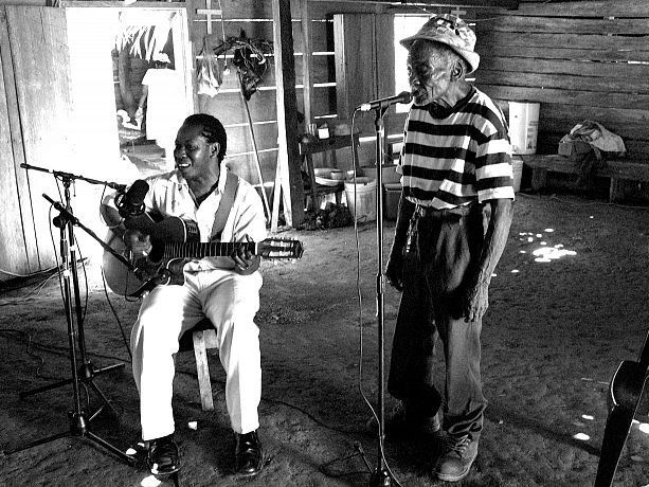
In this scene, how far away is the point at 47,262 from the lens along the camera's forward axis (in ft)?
22.9

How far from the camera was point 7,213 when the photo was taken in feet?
21.6

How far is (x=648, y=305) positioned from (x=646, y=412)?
339 centimetres

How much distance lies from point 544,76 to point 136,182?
8.51 m

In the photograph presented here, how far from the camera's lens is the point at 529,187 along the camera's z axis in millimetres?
10733

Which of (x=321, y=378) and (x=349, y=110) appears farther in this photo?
(x=349, y=110)

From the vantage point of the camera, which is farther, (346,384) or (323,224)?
(323,224)

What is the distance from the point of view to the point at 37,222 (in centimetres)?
681

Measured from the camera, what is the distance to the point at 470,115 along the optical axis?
317cm

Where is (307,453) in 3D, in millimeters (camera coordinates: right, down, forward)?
(-85, 1055, 3657)

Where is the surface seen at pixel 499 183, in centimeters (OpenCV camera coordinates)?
(74, -25, 310)

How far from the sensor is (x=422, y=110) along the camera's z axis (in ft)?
11.1

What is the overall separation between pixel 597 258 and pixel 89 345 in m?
4.81

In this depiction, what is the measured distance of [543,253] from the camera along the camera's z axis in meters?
7.35

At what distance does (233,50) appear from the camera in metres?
8.19

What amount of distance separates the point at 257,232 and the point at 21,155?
3722mm

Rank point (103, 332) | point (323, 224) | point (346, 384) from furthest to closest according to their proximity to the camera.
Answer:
point (323, 224) → point (103, 332) → point (346, 384)

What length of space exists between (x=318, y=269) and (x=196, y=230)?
10.7 ft

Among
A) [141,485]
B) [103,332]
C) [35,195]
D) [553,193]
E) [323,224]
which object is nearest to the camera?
[141,485]

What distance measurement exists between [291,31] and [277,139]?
4.51 feet

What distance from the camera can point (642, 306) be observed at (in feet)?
19.1

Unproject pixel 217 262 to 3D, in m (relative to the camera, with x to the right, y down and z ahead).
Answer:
(-0.58, 0.10, 3.91)

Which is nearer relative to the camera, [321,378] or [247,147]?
[321,378]
